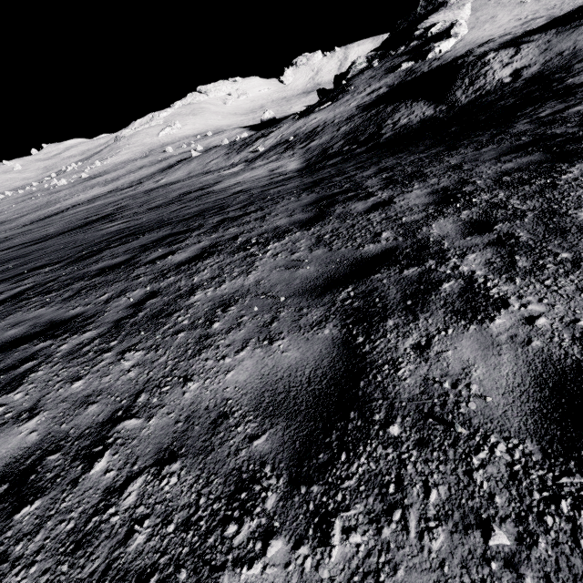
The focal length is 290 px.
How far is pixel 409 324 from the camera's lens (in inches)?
82.3

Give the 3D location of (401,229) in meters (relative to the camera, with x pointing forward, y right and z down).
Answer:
(3.76, 1.42, -0.80)

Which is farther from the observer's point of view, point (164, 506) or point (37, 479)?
point (37, 479)

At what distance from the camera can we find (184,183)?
28.8 m

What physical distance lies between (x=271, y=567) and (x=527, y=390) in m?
1.42

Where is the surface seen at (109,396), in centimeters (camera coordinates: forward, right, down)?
(223, -139, 81)

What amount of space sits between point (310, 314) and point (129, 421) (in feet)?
5.00

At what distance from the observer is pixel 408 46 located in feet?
160

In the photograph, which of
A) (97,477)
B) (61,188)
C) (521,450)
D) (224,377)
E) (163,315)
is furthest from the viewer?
(61,188)

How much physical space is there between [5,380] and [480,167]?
7.63m

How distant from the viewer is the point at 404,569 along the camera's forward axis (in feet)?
3.35

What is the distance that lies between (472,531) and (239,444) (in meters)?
1.10

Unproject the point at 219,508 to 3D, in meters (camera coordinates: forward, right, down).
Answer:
(1.35, -0.34, 1.01)

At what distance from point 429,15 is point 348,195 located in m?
70.3

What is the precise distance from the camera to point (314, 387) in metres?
1.82

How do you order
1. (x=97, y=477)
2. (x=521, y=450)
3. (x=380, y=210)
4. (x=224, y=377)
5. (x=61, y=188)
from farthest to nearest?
1. (x=61, y=188)
2. (x=380, y=210)
3. (x=224, y=377)
4. (x=97, y=477)
5. (x=521, y=450)

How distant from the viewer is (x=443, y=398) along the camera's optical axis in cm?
154

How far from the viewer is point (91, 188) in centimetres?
5672

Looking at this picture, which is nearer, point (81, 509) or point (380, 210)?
point (81, 509)

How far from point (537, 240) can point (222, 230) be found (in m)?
5.40

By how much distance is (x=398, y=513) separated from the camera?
116 cm

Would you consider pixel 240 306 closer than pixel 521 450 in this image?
No

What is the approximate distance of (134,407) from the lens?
2.06 m
